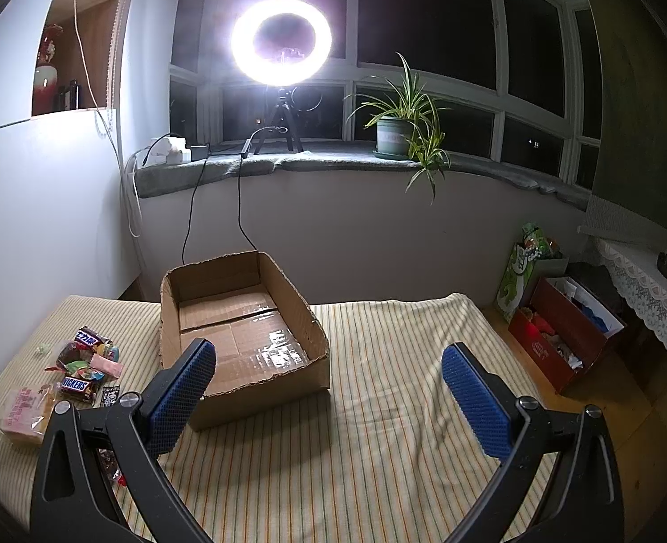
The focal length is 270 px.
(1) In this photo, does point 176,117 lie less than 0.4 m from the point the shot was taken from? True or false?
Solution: False.
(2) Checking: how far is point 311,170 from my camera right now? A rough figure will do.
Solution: 0.61 m.
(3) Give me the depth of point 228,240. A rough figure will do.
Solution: 0.68 m.
